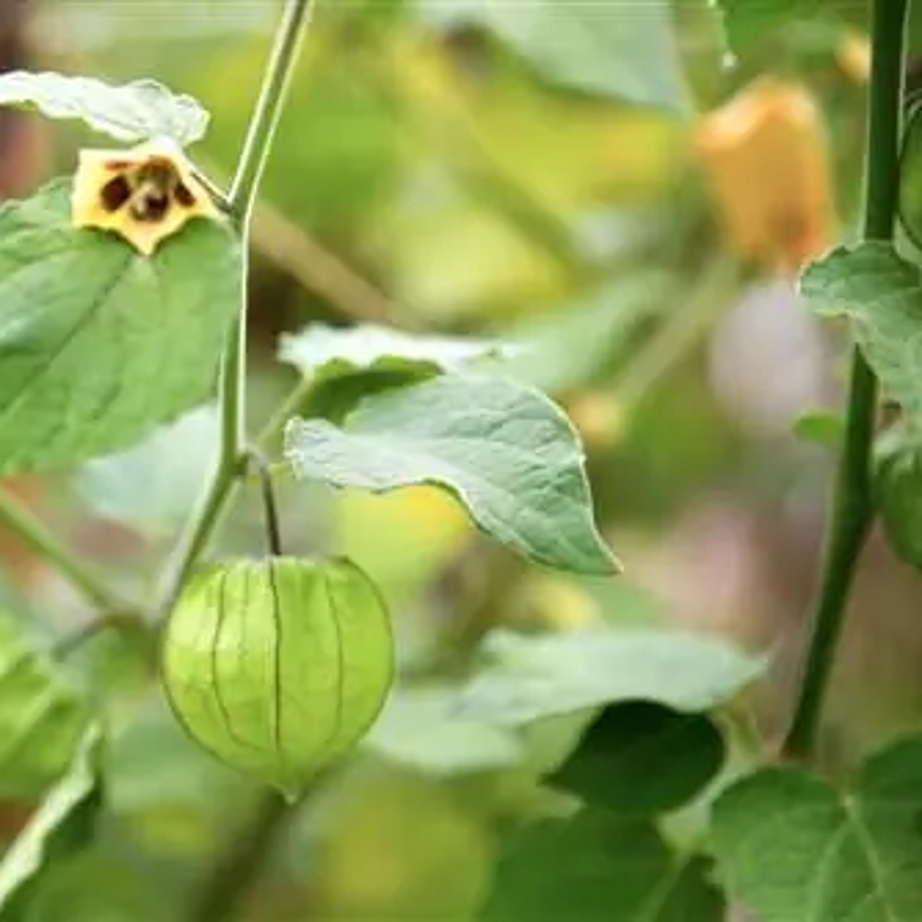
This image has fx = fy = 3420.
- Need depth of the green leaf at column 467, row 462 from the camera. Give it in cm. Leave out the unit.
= 46.7
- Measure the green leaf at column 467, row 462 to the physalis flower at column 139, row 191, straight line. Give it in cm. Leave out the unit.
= 5.8
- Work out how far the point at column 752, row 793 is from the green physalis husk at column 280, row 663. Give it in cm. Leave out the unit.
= 8.4
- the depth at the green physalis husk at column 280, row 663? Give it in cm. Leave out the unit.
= 47.3
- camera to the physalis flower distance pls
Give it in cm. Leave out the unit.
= 46.0
